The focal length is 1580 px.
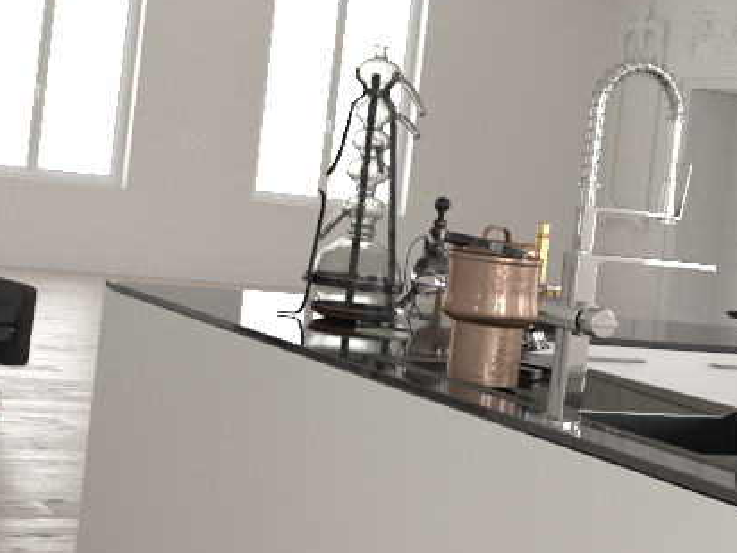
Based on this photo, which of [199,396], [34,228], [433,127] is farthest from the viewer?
[433,127]

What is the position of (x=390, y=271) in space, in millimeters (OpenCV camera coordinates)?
(49, -14, 3684)

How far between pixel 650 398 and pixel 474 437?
550 mm

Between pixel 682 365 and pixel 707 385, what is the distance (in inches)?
4.1

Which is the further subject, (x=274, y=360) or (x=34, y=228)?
(x=34, y=228)

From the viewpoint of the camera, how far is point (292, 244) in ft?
52.2

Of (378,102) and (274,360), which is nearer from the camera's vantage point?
(274,360)

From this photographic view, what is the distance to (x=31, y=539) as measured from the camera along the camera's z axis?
485cm

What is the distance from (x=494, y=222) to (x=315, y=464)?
14144 mm

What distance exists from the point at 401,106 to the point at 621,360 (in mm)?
12552

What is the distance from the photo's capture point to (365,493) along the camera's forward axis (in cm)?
289

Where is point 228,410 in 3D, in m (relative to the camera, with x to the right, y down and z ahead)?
(-0.30, 0.28, 3.39)

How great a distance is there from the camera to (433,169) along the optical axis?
54.6 feet

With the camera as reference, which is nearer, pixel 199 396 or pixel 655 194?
pixel 199 396

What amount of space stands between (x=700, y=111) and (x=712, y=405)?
1381cm

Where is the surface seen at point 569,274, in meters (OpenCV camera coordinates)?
(0.31, -0.01, 2.51)

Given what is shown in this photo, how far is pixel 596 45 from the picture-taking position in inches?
690

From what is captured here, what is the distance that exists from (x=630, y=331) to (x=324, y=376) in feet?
5.20

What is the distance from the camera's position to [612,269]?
17.2m

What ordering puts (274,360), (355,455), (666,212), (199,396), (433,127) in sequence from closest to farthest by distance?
(666,212)
(355,455)
(274,360)
(199,396)
(433,127)

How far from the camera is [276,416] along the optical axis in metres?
3.20

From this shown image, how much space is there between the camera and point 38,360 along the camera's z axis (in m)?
8.63

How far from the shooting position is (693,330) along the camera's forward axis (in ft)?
15.6
